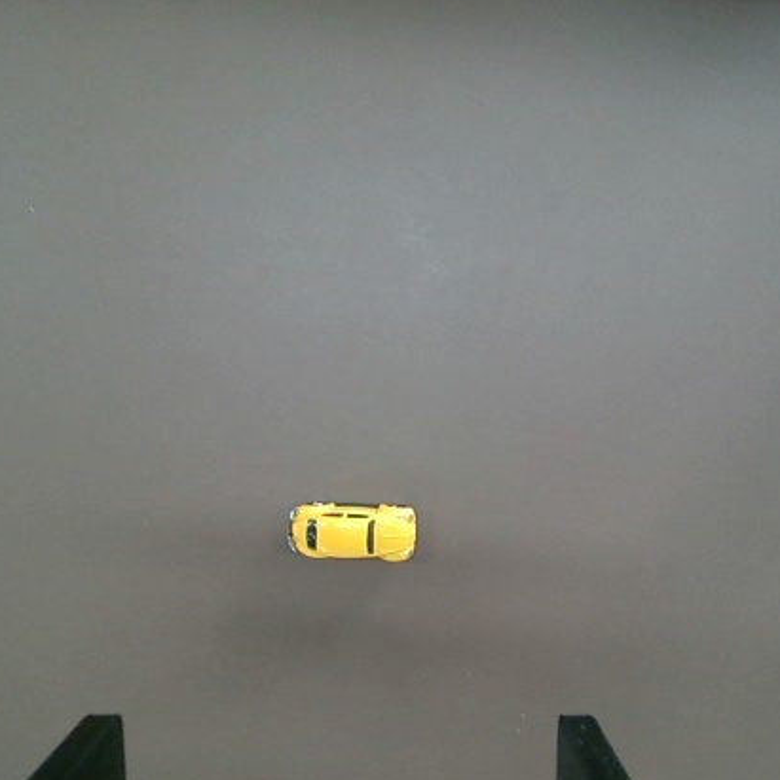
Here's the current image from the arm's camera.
Prompt: From the fingertips, how far forward (along the gripper axis) is the car at 353,532?
Response: around 17.6 inches

Prompt: Verify: TCP axis passes within 0.82 inches of the car at 353,532.
Response: no

